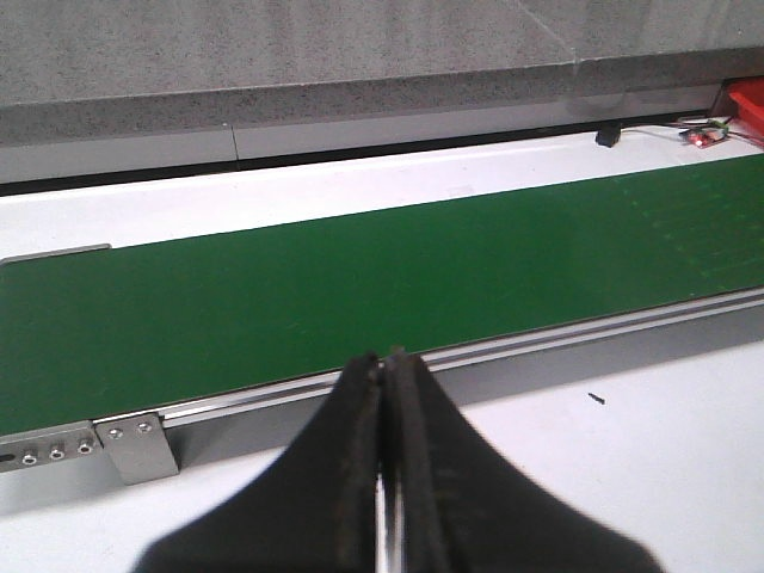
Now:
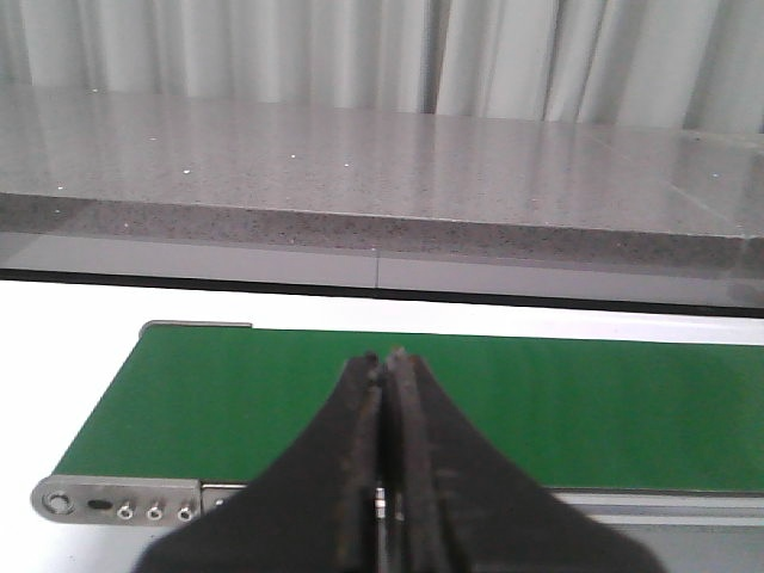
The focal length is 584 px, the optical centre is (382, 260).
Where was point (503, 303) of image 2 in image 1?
[364, 154]
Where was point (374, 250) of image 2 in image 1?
[225, 124]
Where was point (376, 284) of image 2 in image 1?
[236, 156]
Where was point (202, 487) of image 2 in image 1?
[94, 424]
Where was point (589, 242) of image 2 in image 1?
[435, 88]
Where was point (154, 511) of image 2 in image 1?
[56, 453]
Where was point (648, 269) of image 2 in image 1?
[492, 104]
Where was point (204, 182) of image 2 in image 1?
[18, 69]
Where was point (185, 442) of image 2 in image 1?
[69, 384]
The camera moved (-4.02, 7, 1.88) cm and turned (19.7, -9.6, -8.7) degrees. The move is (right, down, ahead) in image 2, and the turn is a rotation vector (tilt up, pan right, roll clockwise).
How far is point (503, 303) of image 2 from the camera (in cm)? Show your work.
Match in image 1: (364, 154)
Lens distortion: small
Corrected for the turn = (364, 154) rotated by (-19.7, 9.6, 8.7) degrees = (464, 363)
Shift in y = 363 - 303 = 60 px
Pixels from centre = 363 - 260 = 103 px
Depth = (focal length · move down - pixels from centre · move ahead) / shift = (584 · 7 - 103 · 1.88) / 60 = (4088 - 193.64) / 60 = 3894.36 / 60 = 64.9 cm
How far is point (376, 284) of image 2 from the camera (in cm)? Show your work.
Match in image 1: (236, 156)
Lens distortion: small
Corrected for the turn = (236, 156) rotated by (-19.7, 9.6, 8.7) degrees = (339, 346)
Shift in y = 346 - 284 = 62 px
Pixels from centre = 346 - 260 = 86 px
Depth = (focal length · move down - pixels from centre · move ahead) / shift = (584 · 7 - 86 · 1.88) / 62 = (4088 - 161.68) / 62 = 3926.32 / 62 = 63.3 cm
